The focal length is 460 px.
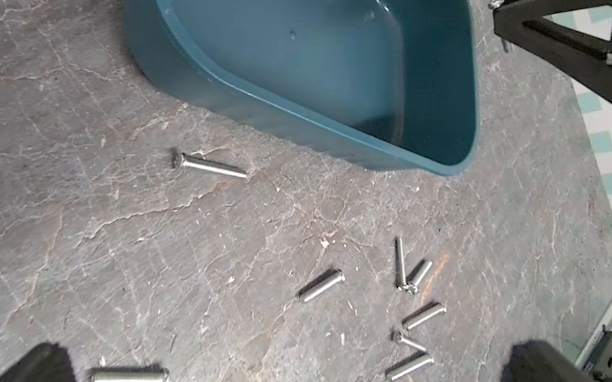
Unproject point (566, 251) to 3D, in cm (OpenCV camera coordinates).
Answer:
(28.6, 5.7, 53.6)

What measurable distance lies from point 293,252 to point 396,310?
99mm

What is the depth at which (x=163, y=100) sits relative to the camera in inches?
9.05

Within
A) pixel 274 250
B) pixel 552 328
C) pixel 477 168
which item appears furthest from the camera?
pixel 552 328

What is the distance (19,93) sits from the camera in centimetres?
18.6

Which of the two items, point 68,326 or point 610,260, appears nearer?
point 68,326

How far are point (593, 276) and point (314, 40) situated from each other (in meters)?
0.466

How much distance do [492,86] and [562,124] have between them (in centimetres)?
16.8

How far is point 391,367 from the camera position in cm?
32.4

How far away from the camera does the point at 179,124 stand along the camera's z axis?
23.6 centimetres

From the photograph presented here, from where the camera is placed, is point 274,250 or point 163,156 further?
point 274,250

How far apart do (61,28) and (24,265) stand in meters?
0.100

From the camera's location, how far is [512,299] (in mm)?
442

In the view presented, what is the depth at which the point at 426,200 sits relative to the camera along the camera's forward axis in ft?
1.227

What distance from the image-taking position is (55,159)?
19.4 centimetres

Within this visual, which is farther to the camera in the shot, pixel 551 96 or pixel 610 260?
pixel 610 260

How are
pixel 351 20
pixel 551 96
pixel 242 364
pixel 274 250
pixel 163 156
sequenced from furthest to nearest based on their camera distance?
pixel 551 96 → pixel 351 20 → pixel 274 250 → pixel 242 364 → pixel 163 156

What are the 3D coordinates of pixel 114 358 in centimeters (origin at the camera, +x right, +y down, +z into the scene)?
(-8.4, 6.7, 20.7)

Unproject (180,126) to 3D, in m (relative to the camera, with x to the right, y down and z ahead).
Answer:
(-0.067, -0.033, 0.236)

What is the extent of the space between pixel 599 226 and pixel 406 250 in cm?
40.2

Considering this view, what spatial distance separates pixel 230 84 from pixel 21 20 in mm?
101

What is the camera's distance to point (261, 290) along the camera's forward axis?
261mm

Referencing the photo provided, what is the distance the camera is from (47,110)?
0.193 metres
